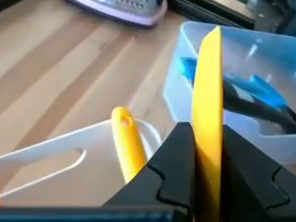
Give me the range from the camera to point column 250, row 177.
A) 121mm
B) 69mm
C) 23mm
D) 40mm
B) 69mm
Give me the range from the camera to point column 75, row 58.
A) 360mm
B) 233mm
A) 360mm
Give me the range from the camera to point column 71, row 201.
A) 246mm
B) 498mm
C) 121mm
A) 246mm
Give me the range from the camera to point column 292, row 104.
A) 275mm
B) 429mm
B) 429mm
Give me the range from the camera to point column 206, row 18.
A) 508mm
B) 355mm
A) 508mm
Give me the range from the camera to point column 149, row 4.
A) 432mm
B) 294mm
A) 432mm
